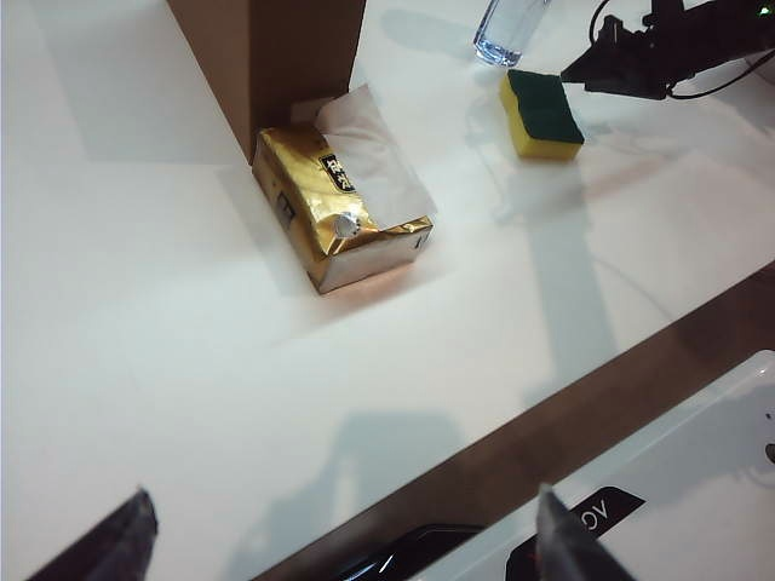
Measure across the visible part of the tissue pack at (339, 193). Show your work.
Real size: about 14.2 cm
Edge pixels: (301, 123), (382, 271)
Size in the image = sqrt((382 - 301)^2 + (271 - 123)^2) = 169 px
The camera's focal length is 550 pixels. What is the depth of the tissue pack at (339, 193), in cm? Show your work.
Depth = focal length * real size / size in the image = 550 * 14.2 / 169 = 46.2 cm
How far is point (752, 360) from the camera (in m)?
0.559
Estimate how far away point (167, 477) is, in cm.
36.9
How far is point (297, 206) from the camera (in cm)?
44.0
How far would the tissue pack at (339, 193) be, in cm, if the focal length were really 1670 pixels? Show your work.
Depth = focal length * real size / size in the image = 1670 * 14.2 / 169 = 140.3 cm
